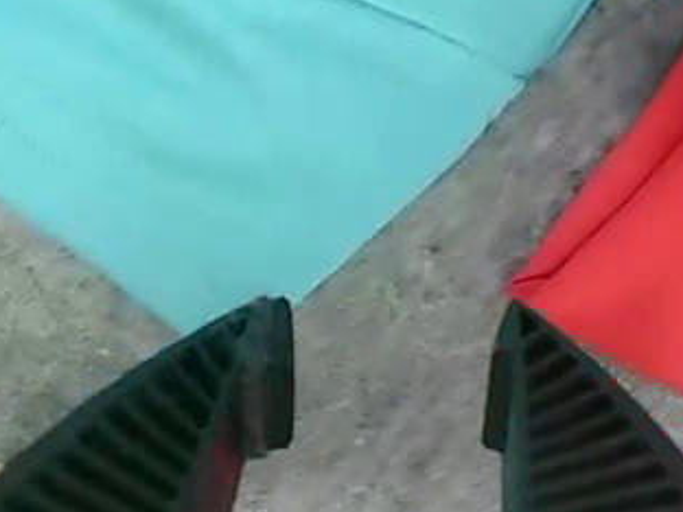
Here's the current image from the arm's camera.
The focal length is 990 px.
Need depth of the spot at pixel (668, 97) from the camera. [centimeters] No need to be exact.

22 cm

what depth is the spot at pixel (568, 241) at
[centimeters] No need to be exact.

24 cm

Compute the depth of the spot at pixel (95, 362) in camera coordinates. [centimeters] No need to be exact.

26 cm

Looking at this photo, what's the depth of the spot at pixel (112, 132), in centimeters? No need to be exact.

23 cm

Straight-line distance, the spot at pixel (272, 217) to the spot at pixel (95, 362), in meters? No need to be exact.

0.06 m

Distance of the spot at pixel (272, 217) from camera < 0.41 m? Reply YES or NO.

YES

